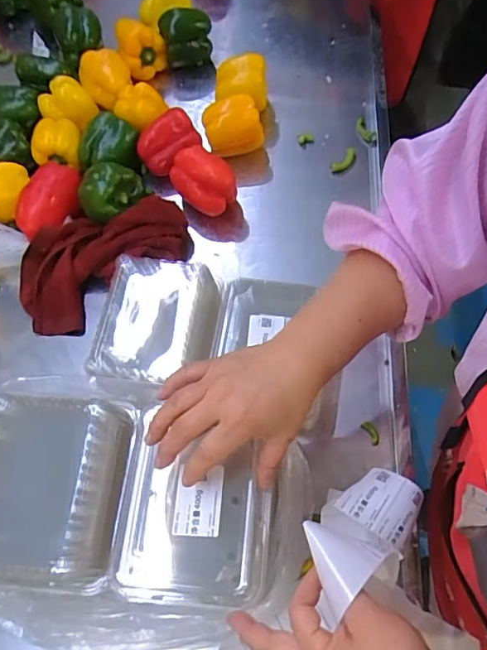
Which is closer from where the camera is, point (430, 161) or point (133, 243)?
point (430, 161)

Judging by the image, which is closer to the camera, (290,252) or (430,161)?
(430,161)

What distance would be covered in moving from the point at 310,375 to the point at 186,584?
20.2 cm

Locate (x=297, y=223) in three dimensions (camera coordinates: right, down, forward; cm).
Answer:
(7.7, -14.2, 69.0)

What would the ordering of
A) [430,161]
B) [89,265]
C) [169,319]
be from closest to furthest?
1. [430,161]
2. [169,319]
3. [89,265]

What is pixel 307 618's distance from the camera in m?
0.326

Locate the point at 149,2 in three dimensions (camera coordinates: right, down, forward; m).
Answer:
(-0.149, -0.515, 0.823)

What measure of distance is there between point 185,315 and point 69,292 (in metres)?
0.189

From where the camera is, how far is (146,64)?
2.727 ft

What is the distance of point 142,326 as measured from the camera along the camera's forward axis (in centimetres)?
56.0

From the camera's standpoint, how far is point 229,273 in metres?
0.680

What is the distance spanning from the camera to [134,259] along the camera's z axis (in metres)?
0.578

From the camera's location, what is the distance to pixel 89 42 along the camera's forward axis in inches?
31.94

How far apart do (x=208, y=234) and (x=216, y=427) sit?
40.3cm

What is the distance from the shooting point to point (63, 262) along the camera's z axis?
2.149ft

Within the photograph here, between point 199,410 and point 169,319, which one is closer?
point 199,410

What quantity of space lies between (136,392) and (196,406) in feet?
0.425

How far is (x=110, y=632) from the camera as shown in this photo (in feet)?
1.404

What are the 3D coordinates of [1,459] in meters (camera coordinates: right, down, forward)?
(-0.216, 0.121, 0.442)

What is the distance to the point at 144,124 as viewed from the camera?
0.751 metres

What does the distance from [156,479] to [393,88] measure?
1.059 metres

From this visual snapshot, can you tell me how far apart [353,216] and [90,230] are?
1.284 feet

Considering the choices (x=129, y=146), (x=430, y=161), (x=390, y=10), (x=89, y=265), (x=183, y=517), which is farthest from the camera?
(x=390, y=10)
